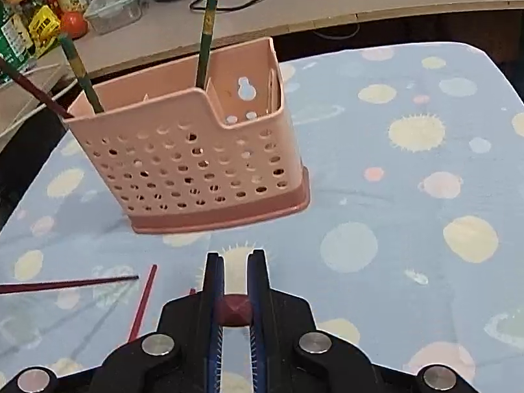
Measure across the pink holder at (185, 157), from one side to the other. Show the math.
Actual size ≈ 15.9 cm
Opposite edges: (164, 63), (209, 229)
Size in the image = √((209 − 164)² + (229 − 63)²) = 172 px
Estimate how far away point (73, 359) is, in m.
0.31
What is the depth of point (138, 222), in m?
0.40
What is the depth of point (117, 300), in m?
0.34
